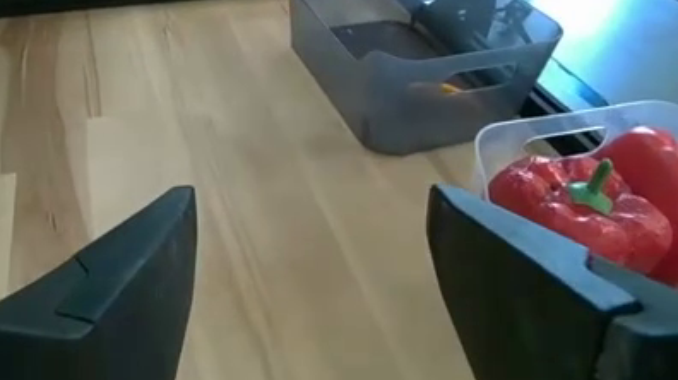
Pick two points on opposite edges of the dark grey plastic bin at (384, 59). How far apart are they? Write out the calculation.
Physical size ≈ 19.9 cm
Edges: (295, 49), (558, 40)
Size in pixels = √((558 − 295)² + (49 − 40)²) = 263 px
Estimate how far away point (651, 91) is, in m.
2.076
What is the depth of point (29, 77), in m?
0.435
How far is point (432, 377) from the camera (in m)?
0.258
